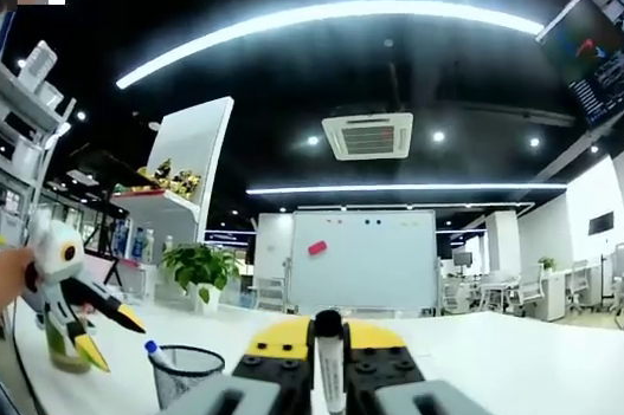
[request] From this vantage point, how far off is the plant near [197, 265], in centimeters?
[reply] ~88.9 centimeters
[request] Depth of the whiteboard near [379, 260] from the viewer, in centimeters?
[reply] ~141.6 centimeters
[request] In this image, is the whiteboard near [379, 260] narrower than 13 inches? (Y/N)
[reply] N
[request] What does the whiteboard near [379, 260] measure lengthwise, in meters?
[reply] ~0.880 meters
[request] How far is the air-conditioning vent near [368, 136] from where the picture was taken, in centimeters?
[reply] ~271.4 centimeters
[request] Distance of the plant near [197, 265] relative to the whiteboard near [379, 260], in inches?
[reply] ~38.7 inches
